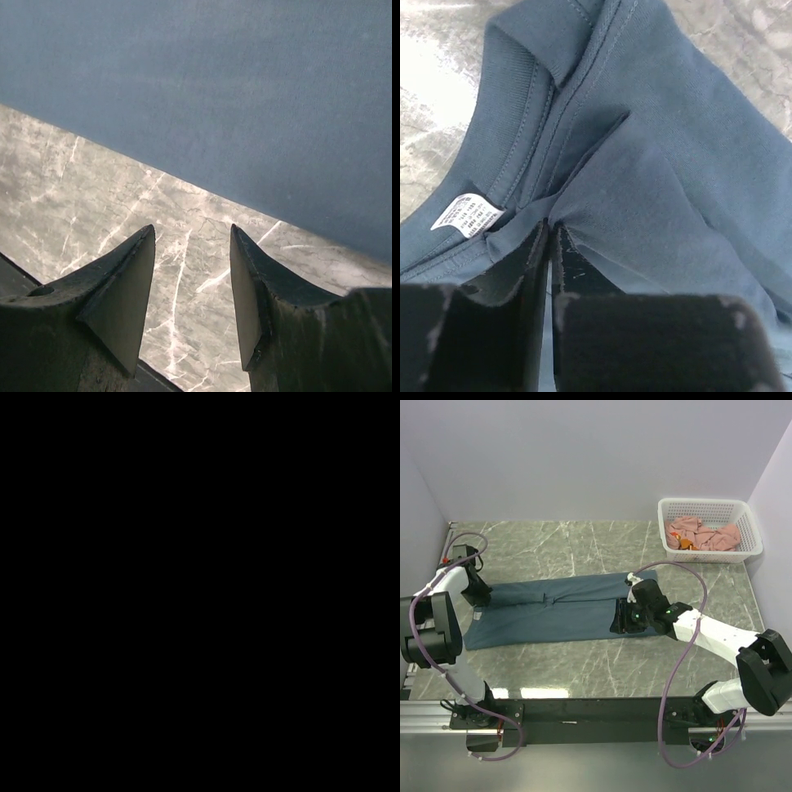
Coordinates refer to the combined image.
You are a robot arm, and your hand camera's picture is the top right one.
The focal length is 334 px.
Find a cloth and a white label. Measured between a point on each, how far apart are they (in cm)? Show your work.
Cloth: pixel (625, 197), depth ≈ 15.1 cm
White label: pixel (468, 215), depth ≈ 16.5 cm
Offset in the image plane ≈ 7.6 cm
Depth offset = 16.5 - 15.1 = 1.4 cm
Straight-line distance = √(offset in the image plane² + depth offset²) = √(7.6² + 1.4²) = 7.7 cm
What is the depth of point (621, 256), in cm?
16.1
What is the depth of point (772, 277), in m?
0.207
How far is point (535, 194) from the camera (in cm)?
16.0
